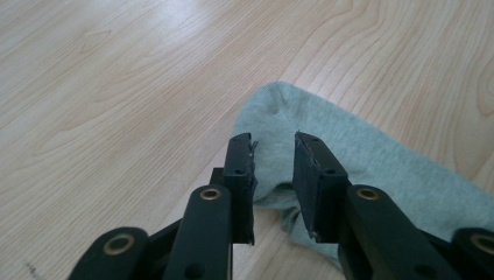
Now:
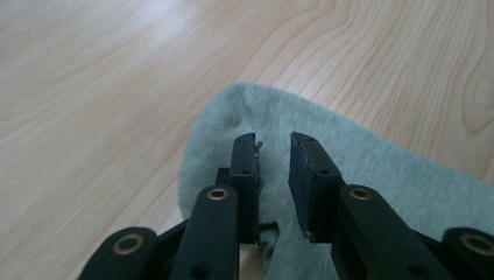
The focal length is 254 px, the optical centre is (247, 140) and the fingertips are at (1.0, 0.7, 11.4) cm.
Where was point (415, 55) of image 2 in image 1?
[436, 51]
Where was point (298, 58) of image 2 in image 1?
[337, 54]
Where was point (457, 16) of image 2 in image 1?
[474, 18]
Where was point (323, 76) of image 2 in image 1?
[358, 68]
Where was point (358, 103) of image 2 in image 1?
[388, 91]
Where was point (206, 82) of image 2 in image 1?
[260, 73]
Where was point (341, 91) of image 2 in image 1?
[374, 81]
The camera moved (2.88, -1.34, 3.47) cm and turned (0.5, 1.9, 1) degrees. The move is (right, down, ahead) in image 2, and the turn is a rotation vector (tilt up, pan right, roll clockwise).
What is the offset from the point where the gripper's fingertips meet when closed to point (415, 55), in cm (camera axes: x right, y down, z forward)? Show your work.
Match in image 1: (436, 51)
Lens distortion: small
Corrected for the turn = (436, 51) rotated by (-0.5, -1.9, -1) degrees = (421, 52)
Parallax in x = 421 - 415 = 6 px, too small to triangulate
Estimated depth: about 16.3 cm
Right of the camera = (x - centre x) * depth / focal length = (415 - 247) * 16.3 / 254 = 10.8 cm
Down from the camera = (y - centre y) * depth / focal length = (55 - 140) * 16.3 / 254 = -5.5 cm
Offset = (right, down, depth) - fingertips = (10.8, -5.5, 16.3) - (1.0, 0.7, 11.4) = (9.8, -6.2, 4.9) cm
Is that point where the fingertips would close? no
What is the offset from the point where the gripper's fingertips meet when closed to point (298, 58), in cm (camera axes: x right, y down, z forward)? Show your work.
Match in image 1: (337, 54)
Lens distortion: small
Corrected for the turn = (337, 54) rotated by (-0.5, -1.9, -1) degrees = (326, 56)
Parallax in x = 326 - 298 = 28 px
Pixels from centre = 326 - 247 = 79 px
Depth = (focal length * move right - pixels from centre * move ahead) / parallax = (254 * 2.88 - 79 * 3.47) / 28 = (731.52 - 274.13) / 28 = 457.39 / 28 = 16.3 cm
Right of the camera = (x - centre x) * depth / focal length = (298 - 247) * 16.3 / 254 = 3.3 cm
Down from the camera = (y - centre y) * depth / focal length = (58 - 140) * 16.3 / 254 = -5.3 cm
Offset = (right, down, depth) - fingertips = (3.3, -5.3, 16.3) - (1.0, 0.7, 11.4) = (2.3, -6.0, 4.9) cm
Is that point where the fingertips would close? no
